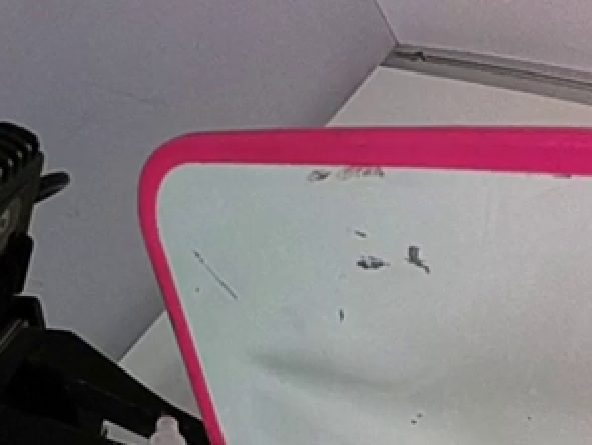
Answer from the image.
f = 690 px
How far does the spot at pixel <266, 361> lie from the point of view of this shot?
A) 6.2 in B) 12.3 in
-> A) 6.2 in
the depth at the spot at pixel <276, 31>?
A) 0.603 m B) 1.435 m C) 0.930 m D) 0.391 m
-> A) 0.603 m
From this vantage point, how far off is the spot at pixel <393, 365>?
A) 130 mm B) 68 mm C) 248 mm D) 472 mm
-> A) 130 mm
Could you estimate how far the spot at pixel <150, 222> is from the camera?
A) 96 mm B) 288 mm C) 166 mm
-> C) 166 mm
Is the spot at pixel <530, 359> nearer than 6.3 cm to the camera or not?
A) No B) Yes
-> A) No
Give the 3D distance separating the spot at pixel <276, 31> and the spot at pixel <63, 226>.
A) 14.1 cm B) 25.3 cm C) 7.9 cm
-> B) 25.3 cm
